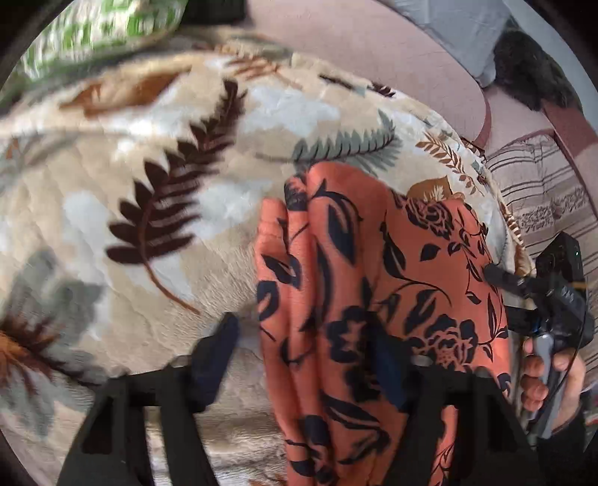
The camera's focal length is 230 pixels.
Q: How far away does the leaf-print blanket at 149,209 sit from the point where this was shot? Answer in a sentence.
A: It's 12.3 centimetres away.
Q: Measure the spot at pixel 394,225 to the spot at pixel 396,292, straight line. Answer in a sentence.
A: My estimate is 4.5 centimetres.
